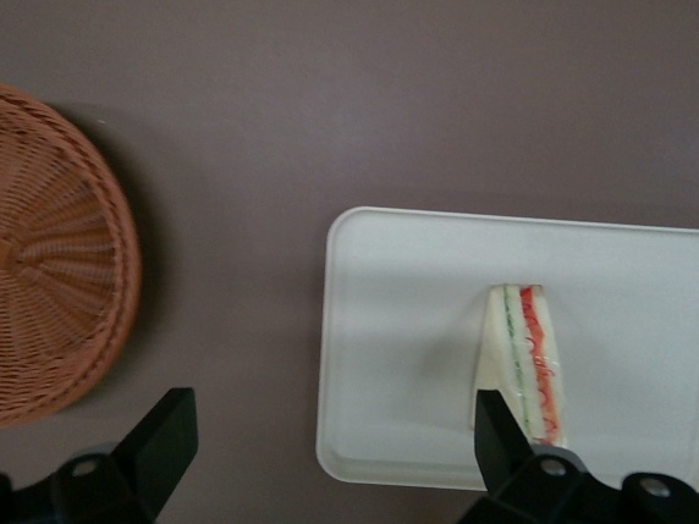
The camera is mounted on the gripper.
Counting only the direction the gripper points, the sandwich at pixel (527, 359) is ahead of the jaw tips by 21.3 cm.
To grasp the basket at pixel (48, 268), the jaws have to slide left.
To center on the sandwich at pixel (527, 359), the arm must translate right.
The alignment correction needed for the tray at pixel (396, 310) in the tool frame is 3.4 cm right and 5.6 cm down.
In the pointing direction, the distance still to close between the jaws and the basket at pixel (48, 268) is 26.5 cm.
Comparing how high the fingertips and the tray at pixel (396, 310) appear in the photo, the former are lower.
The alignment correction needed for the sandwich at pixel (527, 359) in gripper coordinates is 13.8 cm right and 7.9 cm down.
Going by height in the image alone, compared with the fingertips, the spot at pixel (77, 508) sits lower.
